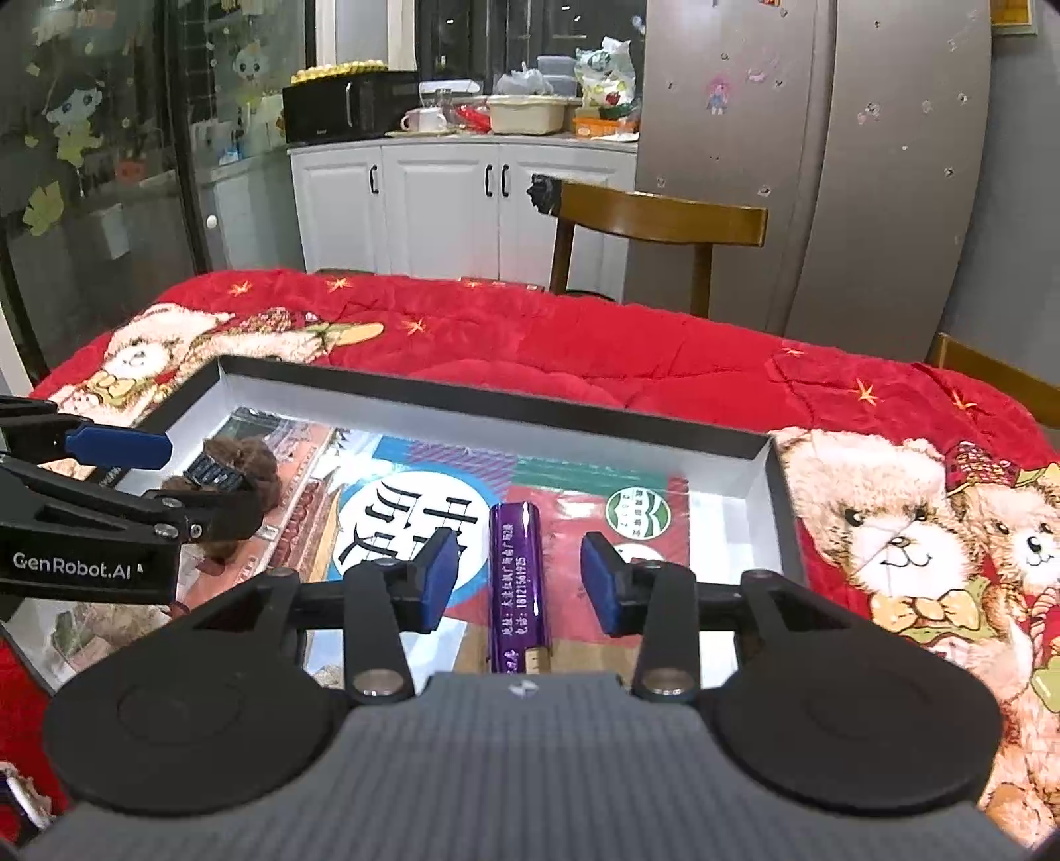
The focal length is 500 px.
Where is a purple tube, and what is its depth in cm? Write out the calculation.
Position in the image: (517, 566)
Edge pixels: (489, 588), (543, 588)
Size in pixels = 543 − 489 = 54 px
Physical size ≈ 2.0 cm
Distance = focal length × physical size / size in pixels = 500 × 2.0 / 54 = 18.5 cm
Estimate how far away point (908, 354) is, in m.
1.05
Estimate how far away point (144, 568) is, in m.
0.10
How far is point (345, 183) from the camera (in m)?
1.62
